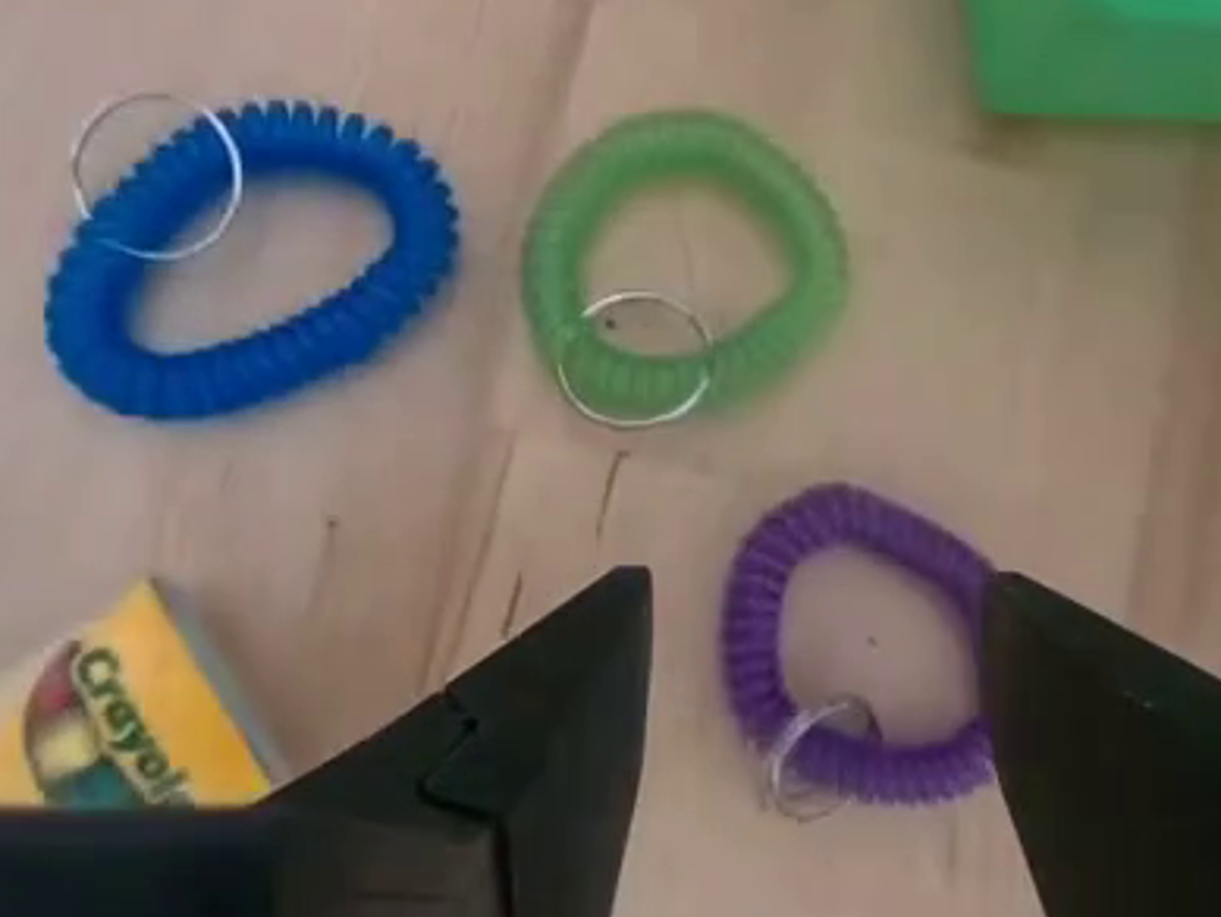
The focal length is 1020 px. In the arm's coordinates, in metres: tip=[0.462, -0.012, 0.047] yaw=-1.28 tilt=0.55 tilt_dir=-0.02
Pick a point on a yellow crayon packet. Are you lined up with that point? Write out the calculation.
Yellow crayon packet: at (48, 723)
Going straight down, the gripper lands at: (746, 601)
Error right in the image ≈ -0.091 m
Error up in the image ≈ -0.015 m
Image right, in the arm's axes = (cos(yaw), sin(yaw)) = (cos(-1.28), sin(-1.28)) = (0.287, -0.958)
Image up, in the arm's axes = (-sin(yaw), cos(yaw)) = (0.958, 0.287)
Move = error right × image right + error up × image up = -0.091 × (0.287, -0.958) + (-0.015) × (0.958, 0.287) = (-0.040, 0.083) m
Target = tip + move = (0.462, -0.012) + (-0.040, 0.083) = (0.422, 0.071) m
Distance to move = √((-0.040)² + 0.083²) = 0.092 m
Lined up (within 0.02 m)? 0.092 ≥ 0.02, so no
